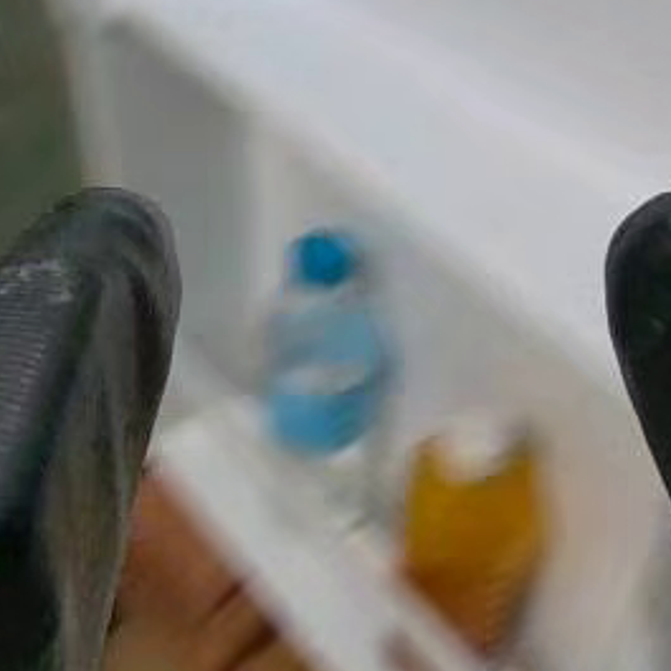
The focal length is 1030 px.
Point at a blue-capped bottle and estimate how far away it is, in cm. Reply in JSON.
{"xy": [343, 393], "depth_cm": 51.3}
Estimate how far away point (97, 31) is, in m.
0.439
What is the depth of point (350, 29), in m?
0.434
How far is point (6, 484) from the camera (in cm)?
5.9
